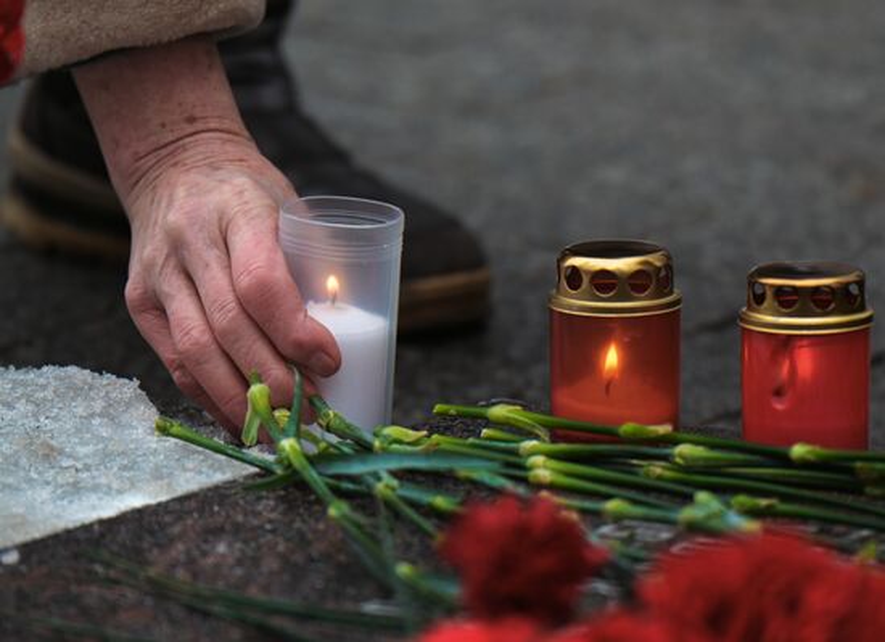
distance from camera to the translucent plastic cup seen at [349, 293] ... 122.0 centimeters
distance from the white candle seen at [356, 362] to the translucent plastic cup seen at [349, 293] ... 3.5 centimeters
the red candle holder seen at [615, 335] grasp width ... 5.8 centimeters
the translucent plastic cup seen at [349, 293] measured length ... 11.2 centimeters
the white candle seen at [356, 362] longest visible dimension ... 6.1 centimeters
depth to the red candle holder seen at [615, 335] ... 116.2 centimeters
